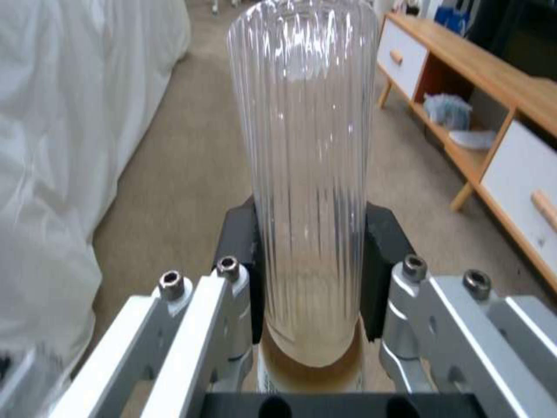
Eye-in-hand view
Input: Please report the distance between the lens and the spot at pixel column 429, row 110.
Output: Estimated at 1.250 m.
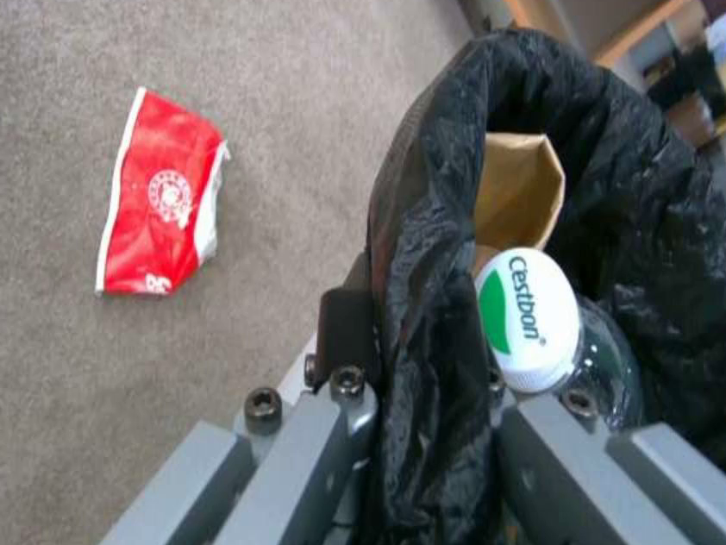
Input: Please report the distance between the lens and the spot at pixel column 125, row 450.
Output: Estimated at 0.337 m.
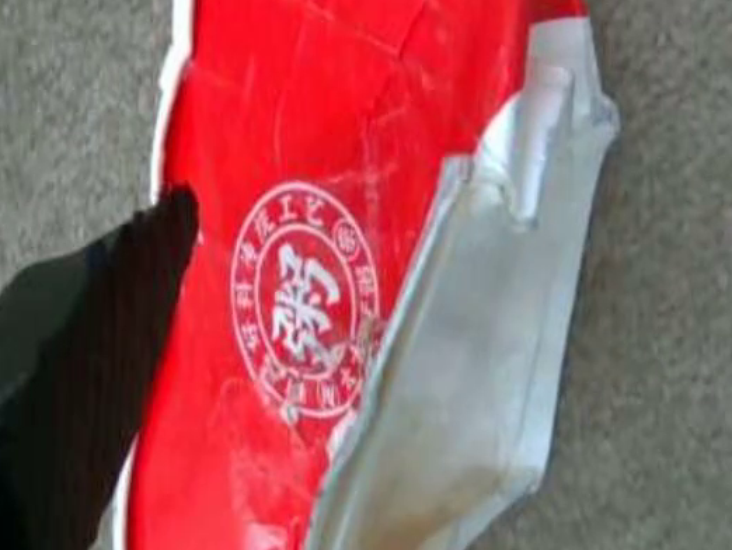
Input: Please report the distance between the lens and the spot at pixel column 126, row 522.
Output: Estimated at 0.184 m.
